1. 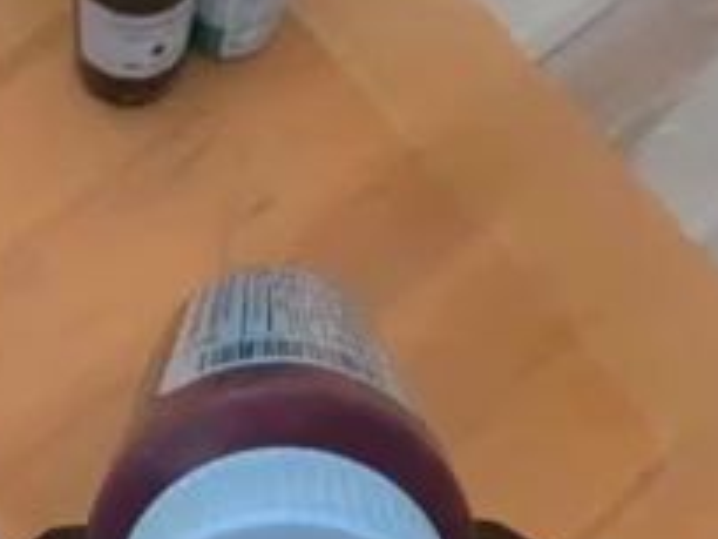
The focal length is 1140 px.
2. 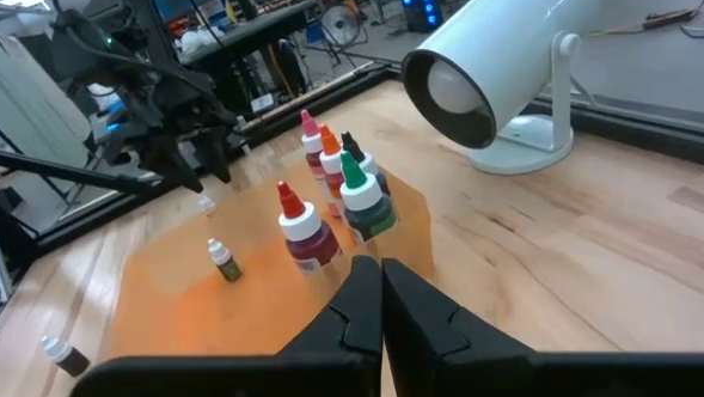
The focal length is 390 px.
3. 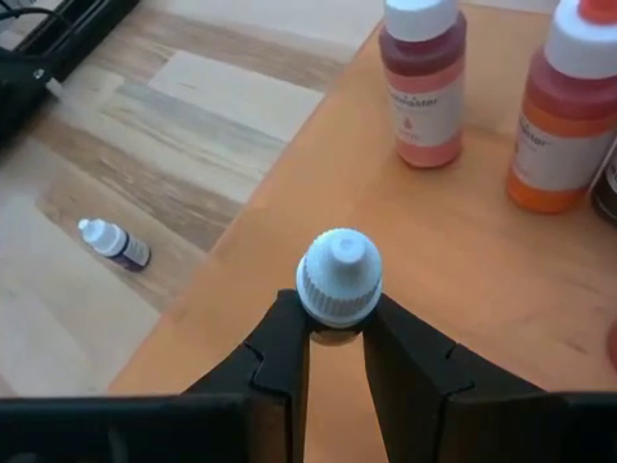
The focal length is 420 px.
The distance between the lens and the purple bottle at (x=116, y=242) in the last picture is 23 cm.
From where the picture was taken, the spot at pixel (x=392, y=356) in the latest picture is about 8 cm away.
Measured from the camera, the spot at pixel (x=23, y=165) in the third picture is 34 cm away.
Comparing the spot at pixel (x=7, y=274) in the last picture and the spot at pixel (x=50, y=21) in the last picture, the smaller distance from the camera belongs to the spot at pixel (x=7, y=274) in the last picture.
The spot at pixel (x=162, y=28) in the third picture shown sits 38 cm from the camera.
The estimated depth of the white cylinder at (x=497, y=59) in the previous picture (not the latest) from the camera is 31 cm.
